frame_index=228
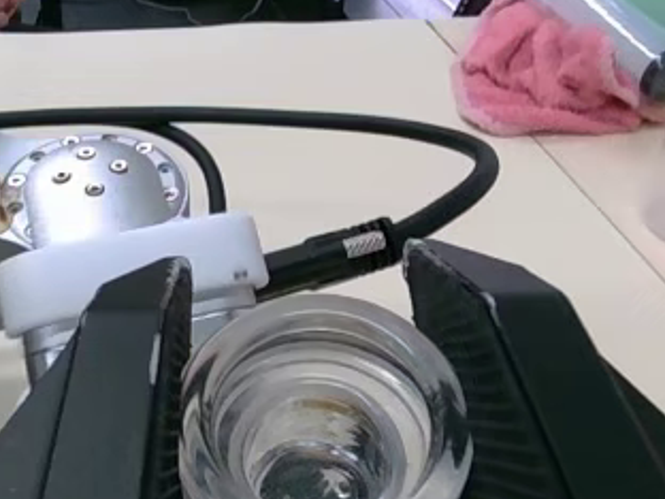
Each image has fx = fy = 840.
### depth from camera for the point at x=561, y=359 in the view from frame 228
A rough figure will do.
approx. 7 cm

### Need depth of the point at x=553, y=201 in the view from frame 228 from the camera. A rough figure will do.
approx. 53 cm

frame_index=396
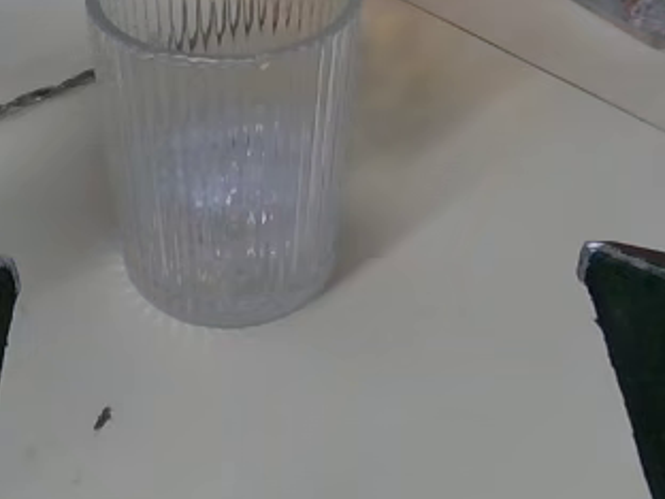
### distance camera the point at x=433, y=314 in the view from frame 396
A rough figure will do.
approx. 25 cm

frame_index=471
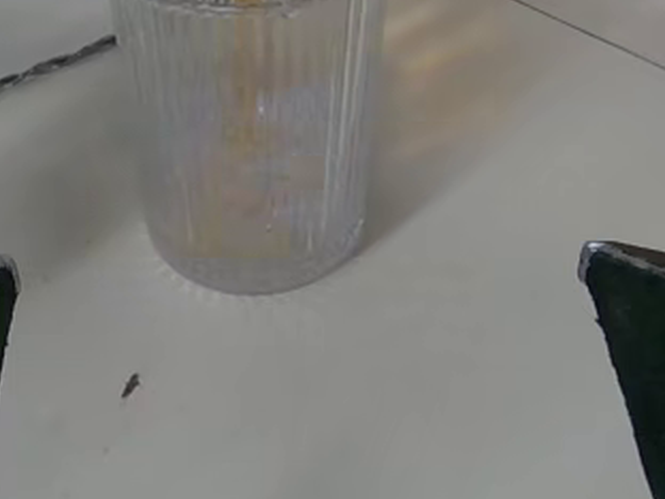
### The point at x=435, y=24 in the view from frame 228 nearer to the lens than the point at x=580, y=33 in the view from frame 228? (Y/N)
N

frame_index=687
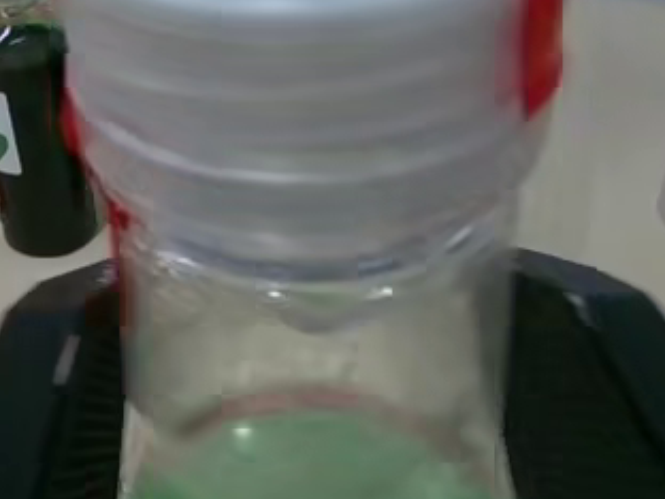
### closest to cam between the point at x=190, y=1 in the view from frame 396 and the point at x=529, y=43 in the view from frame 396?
the point at x=190, y=1 in the view from frame 396

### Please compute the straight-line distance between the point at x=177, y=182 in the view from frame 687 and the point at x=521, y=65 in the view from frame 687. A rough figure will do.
approx. 3 cm

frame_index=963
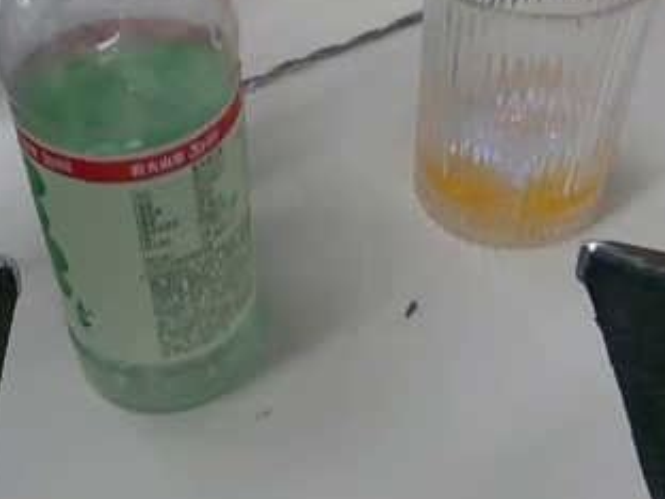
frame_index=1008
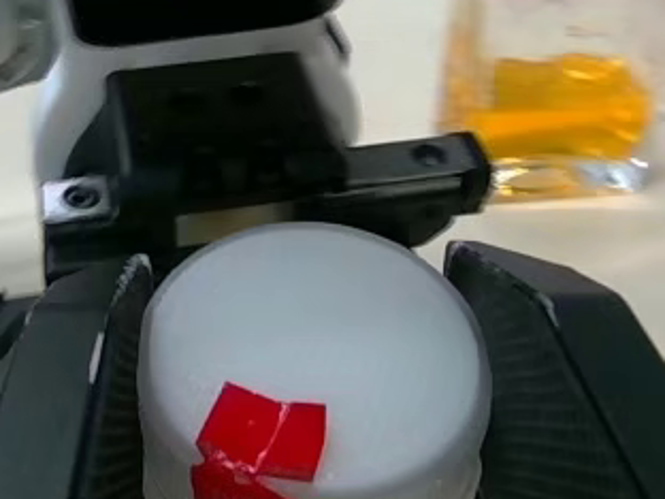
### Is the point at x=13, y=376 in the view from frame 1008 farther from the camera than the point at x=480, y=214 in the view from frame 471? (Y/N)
N

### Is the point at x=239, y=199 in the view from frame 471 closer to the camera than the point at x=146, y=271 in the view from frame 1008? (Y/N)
N

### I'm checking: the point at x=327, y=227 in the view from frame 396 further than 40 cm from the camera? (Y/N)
N

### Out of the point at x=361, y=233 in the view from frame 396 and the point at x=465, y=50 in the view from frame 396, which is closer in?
the point at x=361, y=233 in the view from frame 396

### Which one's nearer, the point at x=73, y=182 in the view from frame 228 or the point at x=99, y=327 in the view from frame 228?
the point at x=99, y=327 in the view from frame 228

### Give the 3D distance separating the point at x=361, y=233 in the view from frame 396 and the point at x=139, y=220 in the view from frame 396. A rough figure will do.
approx. 8 cm

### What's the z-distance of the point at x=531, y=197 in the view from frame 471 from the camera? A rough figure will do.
approx. 27 cm

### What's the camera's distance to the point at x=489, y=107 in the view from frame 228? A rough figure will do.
approx. 59 cm

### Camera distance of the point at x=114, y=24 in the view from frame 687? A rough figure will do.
approx. 6 cm

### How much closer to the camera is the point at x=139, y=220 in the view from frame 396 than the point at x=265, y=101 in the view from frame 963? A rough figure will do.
13 cm

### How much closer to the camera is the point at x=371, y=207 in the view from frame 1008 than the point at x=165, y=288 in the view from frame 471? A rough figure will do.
10 cm

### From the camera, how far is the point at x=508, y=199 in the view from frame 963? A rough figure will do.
approx. 29 cm

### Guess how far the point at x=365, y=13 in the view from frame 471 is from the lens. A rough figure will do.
approx. 19 cm

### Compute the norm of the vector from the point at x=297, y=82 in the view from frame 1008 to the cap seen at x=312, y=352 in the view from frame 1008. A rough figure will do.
approx. 7 cm

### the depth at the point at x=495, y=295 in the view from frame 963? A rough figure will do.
approx. 29 cm

